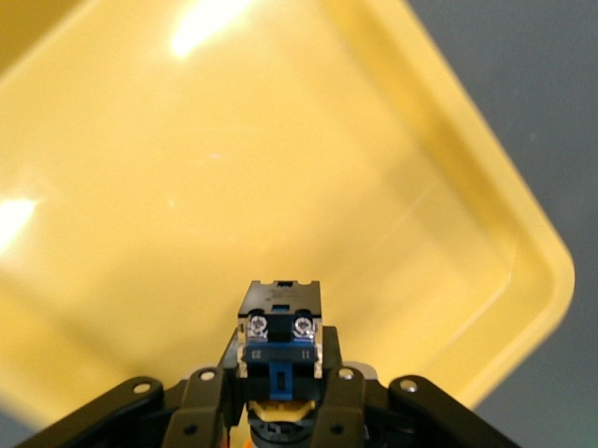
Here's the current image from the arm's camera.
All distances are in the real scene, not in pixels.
The distance from the point at 95,280 to the point at 319,66 is 6.5 inches.
Of the yellow-capped button at 281,322 and the point at 81,364, the one farther from the camera is the point at 81,364.
The distance between the lens and the point at 216,343 is 8.4 inches.
From the lens, the point at 95,280 is about 7.5 inches away.
The point at 309,119 is at a depth of 7.8 inches.
The 3D distance between the point at 309,119 and the yellow-capped button at 281,322 comes to 4.8 inches.
